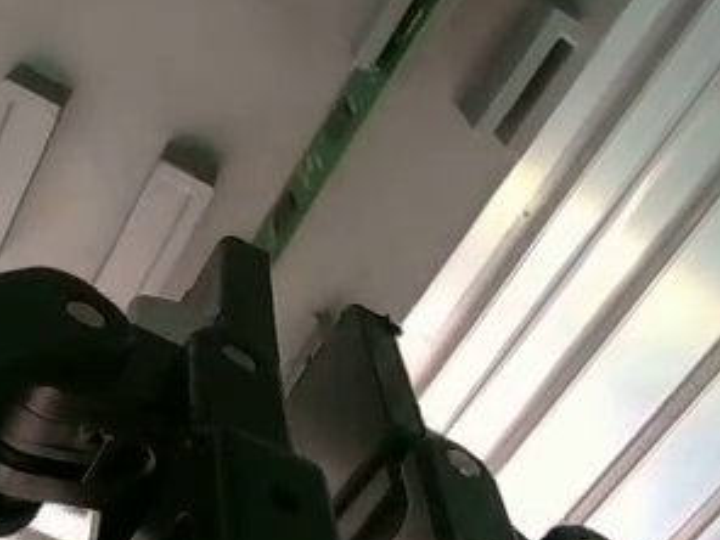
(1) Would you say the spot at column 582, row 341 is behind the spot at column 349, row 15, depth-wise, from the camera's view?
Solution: yes
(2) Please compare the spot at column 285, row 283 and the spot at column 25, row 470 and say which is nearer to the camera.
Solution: spot at column 25, row 470
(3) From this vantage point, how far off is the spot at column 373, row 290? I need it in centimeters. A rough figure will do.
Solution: 30
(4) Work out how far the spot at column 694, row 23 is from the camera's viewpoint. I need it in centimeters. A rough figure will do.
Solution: 28
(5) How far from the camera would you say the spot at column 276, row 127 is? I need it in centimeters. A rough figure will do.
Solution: 27
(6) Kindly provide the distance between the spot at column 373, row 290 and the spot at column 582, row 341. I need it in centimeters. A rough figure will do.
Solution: 7
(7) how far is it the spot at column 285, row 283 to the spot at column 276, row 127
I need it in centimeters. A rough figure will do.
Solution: 5
